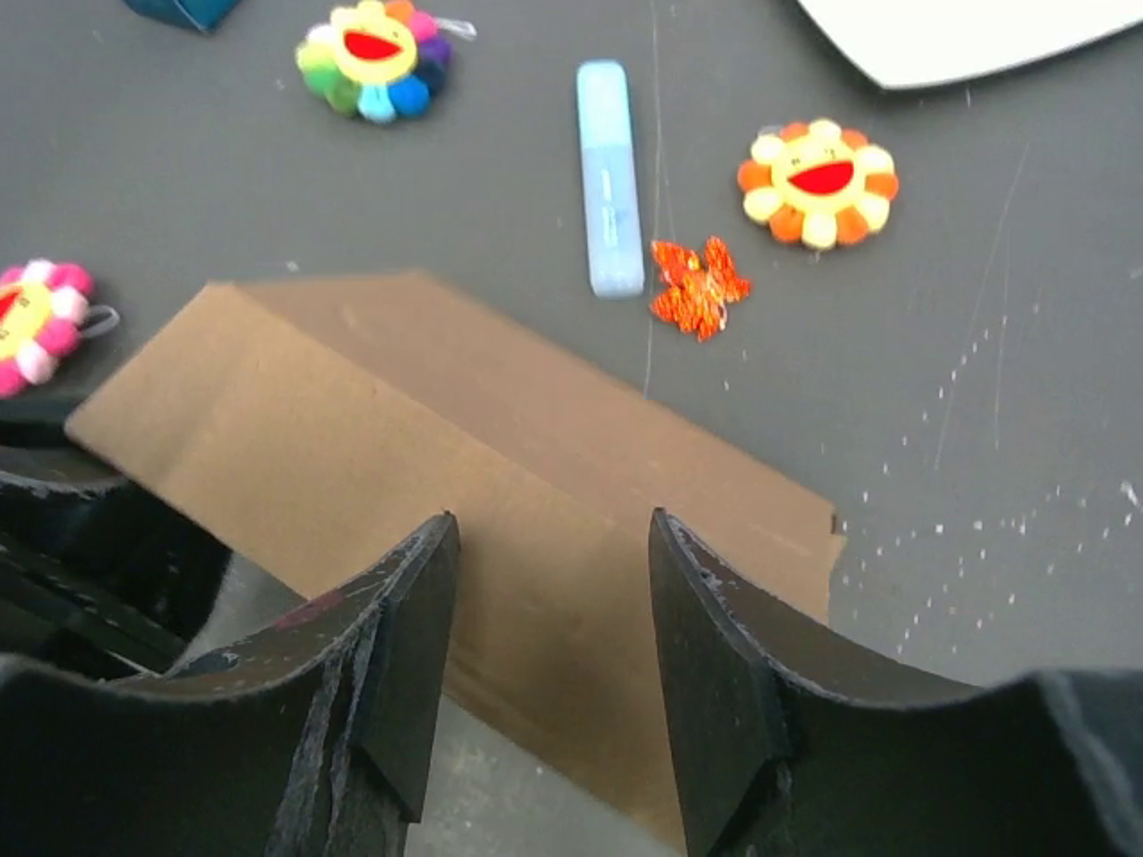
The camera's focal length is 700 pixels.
<question>Before I pick it up, is the smiley flower @ (815,183) wider than 5 centimetres? Yes or no?</question>
<answer>yes</answer>
<question>Which is the more distant of the paper box @ (311,415) and the smiley flower @ (815,183)?</question>
<answer>the smiley flower</answer>
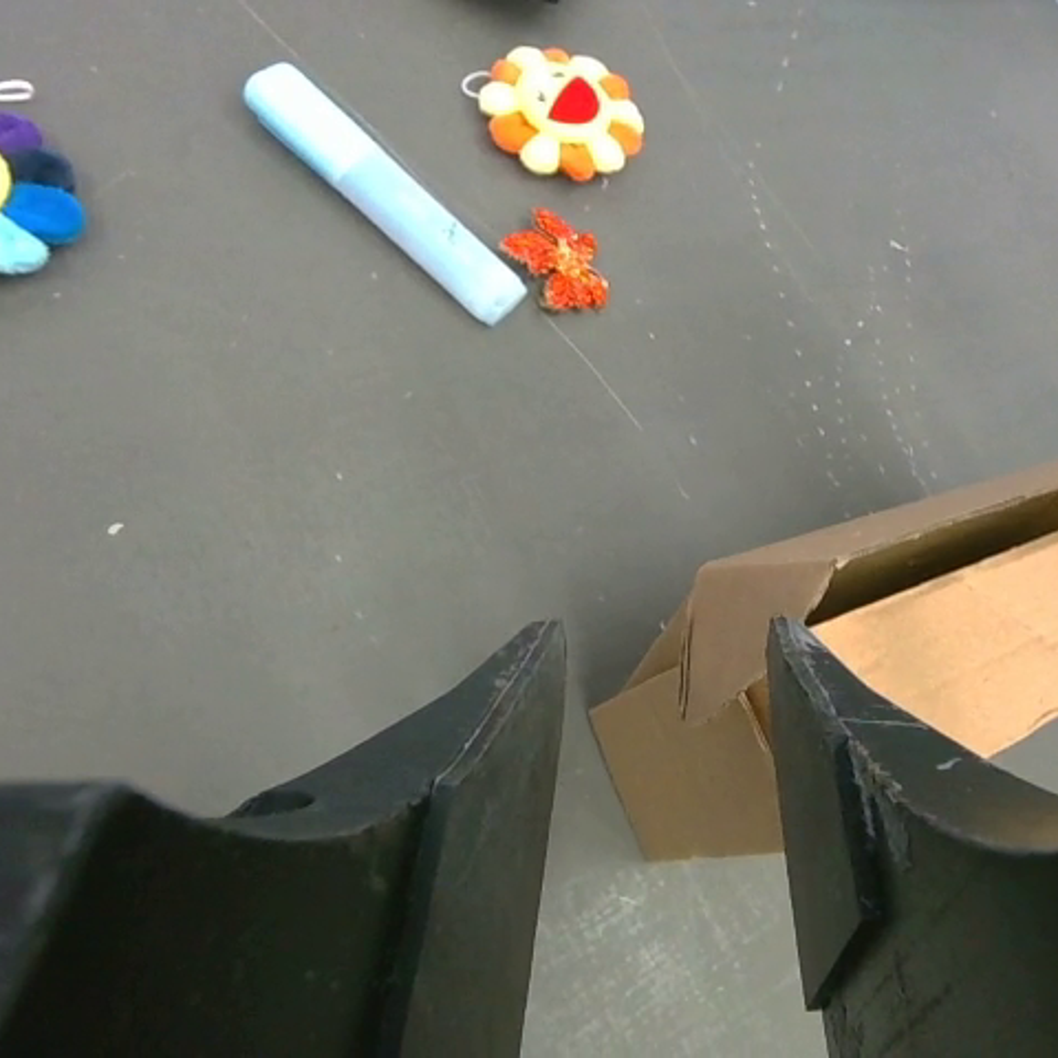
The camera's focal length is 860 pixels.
<question>Which is the more distant of the light blue marker @ (285,100) and the box @ (990,605)?</question>
<answer>the light blue marker</answer>
